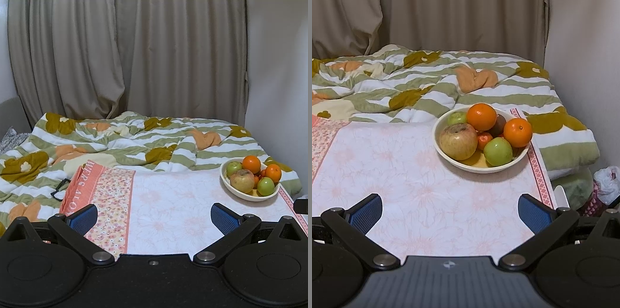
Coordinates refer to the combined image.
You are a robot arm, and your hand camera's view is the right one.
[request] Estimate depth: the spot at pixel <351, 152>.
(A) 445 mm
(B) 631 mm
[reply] A
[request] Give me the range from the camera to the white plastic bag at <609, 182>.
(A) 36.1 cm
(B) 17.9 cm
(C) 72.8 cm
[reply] C
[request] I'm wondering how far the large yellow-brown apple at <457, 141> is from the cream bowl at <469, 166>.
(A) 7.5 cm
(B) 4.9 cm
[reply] B
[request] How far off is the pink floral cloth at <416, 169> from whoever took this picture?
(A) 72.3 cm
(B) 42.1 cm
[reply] B
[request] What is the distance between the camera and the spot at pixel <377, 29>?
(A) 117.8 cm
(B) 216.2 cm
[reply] A
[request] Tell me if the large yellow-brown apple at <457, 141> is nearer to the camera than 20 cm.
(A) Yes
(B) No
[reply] B
